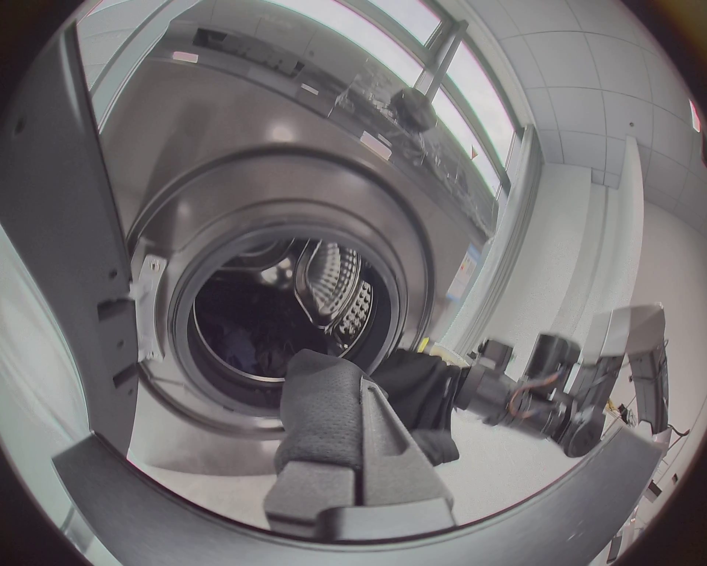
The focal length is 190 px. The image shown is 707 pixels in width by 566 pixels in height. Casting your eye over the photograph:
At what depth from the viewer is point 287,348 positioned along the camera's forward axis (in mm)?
381

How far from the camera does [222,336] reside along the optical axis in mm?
321

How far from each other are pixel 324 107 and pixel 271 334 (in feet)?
1.290

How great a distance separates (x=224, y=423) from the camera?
0.733ft

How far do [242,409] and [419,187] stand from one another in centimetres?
40.3

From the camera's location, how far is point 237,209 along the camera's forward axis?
0.510 ft

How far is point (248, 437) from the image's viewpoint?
0.251 meters

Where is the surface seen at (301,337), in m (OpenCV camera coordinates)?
(-0.120, 0.125, 0.418)

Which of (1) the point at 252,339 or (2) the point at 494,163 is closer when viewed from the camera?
(1) the point at 252,339

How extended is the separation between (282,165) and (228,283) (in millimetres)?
376

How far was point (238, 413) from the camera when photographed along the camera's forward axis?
8.99 inches

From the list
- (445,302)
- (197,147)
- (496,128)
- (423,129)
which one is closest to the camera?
(197,147)

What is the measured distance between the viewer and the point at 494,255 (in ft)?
5.185

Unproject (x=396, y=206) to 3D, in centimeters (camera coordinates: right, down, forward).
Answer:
(5.2, -9.4, 22.5)

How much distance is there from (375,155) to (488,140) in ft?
6.645

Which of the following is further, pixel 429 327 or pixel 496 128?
pixel 496 128

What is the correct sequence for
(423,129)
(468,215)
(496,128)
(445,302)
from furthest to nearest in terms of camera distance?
(496,128) → (445,302) → (468,215) → (423,129)

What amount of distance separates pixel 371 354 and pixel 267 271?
31.3 centimetres

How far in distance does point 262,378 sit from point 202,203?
1.009 ft

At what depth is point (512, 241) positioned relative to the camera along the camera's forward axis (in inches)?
62.85

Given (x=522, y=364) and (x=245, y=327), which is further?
(x=522, y=364)

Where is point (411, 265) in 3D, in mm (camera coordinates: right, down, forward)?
(84, -25, 276)

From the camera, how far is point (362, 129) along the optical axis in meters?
0.165
